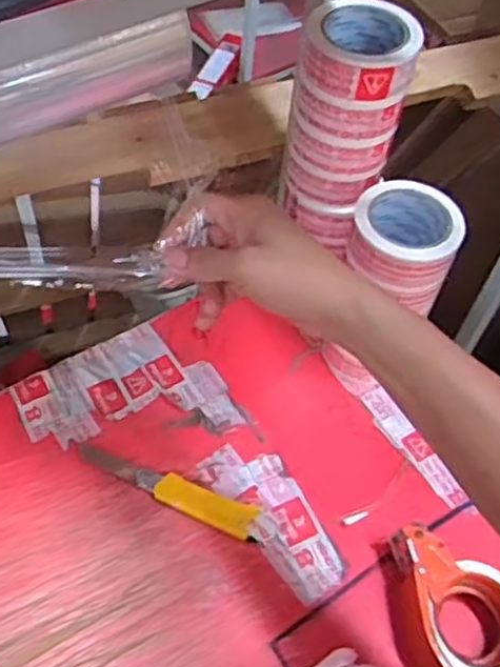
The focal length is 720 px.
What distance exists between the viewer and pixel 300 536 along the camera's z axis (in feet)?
2.559

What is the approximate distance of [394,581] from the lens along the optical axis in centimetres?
75.1

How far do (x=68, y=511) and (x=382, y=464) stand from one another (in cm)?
34.5

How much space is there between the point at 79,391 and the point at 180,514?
19.3cm

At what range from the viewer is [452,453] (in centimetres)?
43.6

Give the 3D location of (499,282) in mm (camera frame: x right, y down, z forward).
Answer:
(421, -90, 1242)

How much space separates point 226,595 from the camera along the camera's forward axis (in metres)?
0.737

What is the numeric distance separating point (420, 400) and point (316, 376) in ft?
1.374

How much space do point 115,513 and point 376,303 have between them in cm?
45.6

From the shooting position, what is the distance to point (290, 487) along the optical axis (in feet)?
2.626

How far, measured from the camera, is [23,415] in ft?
2.717

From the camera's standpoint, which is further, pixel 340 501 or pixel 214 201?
pixel 340 501

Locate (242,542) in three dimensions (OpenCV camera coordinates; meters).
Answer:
(-0.010, 0.213, 0.758)

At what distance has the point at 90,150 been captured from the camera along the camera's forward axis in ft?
2.596

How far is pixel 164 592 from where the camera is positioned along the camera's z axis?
73.9 cm

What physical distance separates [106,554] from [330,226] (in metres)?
0.426

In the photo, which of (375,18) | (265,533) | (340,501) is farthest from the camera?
(340,501)

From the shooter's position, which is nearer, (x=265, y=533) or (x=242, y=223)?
(x=242, y=223)

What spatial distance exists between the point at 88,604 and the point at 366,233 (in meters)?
0.462

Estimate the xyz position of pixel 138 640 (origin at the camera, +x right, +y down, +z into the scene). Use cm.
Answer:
(-11.0, 29.5, 71.5)

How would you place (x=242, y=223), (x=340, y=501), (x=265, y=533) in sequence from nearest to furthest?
(x=242, y=223) → (x=265, y=533) → (x=340, y=501)

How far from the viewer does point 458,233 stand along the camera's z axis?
0.721m

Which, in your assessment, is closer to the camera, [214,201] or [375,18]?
[214,201]
